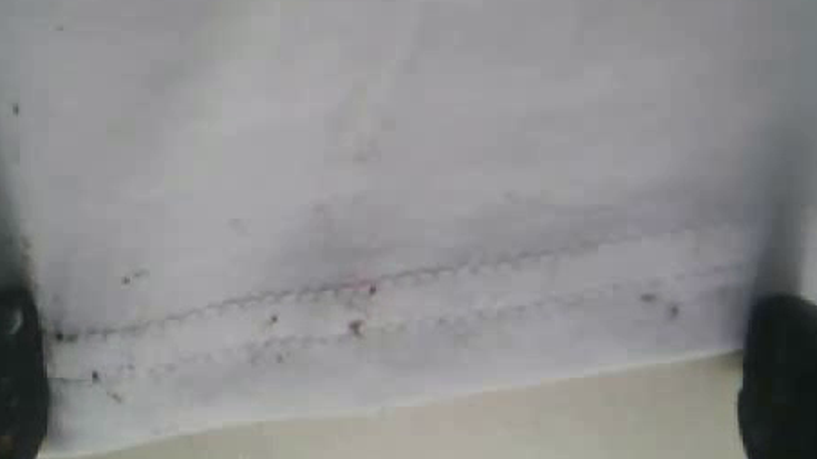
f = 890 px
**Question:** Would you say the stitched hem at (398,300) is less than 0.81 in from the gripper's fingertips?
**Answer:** yes

